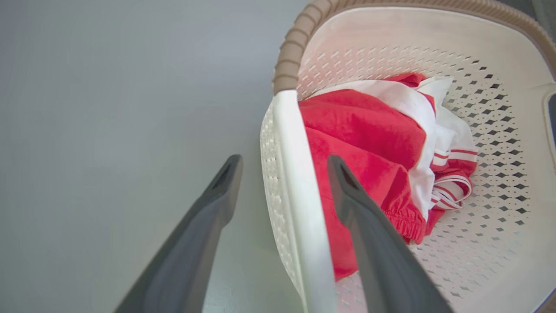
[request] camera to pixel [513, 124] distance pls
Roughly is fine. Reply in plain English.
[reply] Looking through the camera, pixel [513, 124] is about 20 centimetres away.
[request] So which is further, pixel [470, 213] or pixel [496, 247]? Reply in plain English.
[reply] In this photo, of pixel [470, 213] and pixel [496, 247], the more distant one is pixel [470, 213].
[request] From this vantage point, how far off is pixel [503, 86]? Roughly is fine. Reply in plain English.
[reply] Pixel [503, 86] sits 20 centimetres from the camera.
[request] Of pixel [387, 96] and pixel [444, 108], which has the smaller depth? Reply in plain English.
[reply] In the depth comparison of pixel [387, 96] and pixel [444, 108], the closer one is pixel [387, 96].
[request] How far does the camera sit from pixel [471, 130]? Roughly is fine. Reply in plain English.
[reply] The depth of pixel [471, 130] is 24 centimetres.
